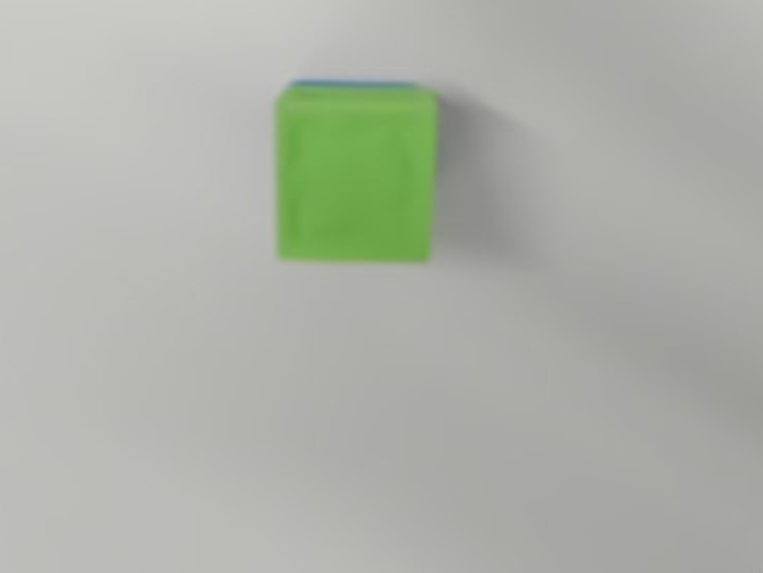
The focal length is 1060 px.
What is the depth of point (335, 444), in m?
0.50
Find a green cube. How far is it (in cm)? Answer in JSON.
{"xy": [354, 141], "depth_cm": 35.8}
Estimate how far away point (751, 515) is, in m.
0.51
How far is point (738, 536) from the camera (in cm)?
51.4
